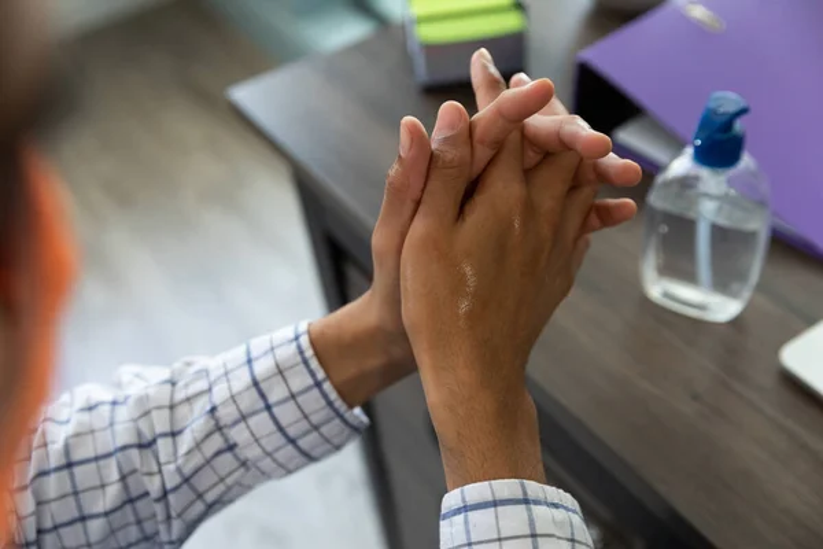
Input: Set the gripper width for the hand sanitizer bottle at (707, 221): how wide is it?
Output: around 7.9 cm
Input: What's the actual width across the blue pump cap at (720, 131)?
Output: around 2.8 cm
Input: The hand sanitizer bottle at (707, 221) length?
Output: around 14.3 cm
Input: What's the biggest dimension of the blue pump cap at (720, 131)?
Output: around 4.4 cm
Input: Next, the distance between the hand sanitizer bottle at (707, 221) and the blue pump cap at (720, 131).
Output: around 9.0 cm
